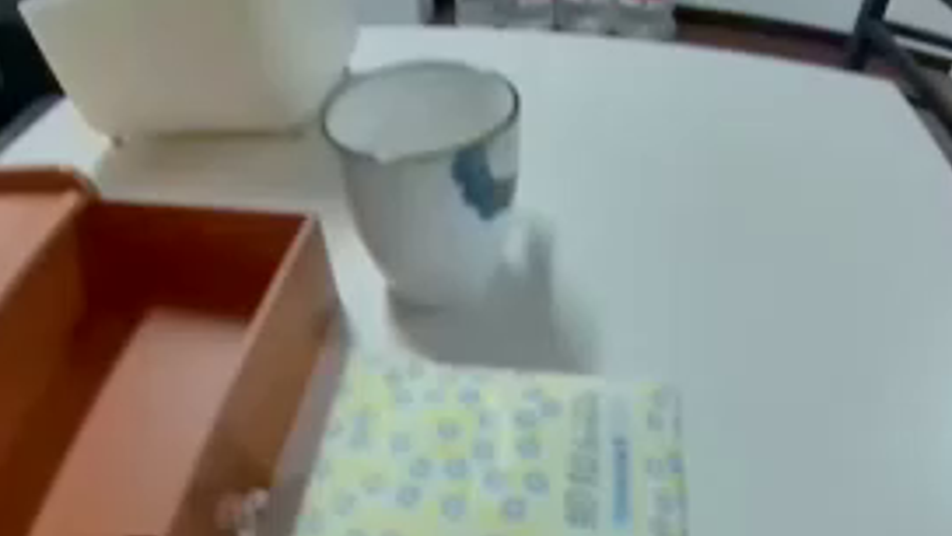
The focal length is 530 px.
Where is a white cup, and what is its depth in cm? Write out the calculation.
Position in the image: (428, 134)
Edge pixels: (421, 64), (421, 303)
Apparent size = 303 - 64 = 239 px
Physical size ≈ 10.8 cm
Distance = focal length × physical size / apparent size = 530 × 10.8 / 239 = 23.9 cm
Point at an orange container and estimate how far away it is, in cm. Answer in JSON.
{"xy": [47, 366], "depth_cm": 20.9}
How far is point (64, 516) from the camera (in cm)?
17.4
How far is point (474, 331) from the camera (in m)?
0.243
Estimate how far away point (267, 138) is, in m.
0.355
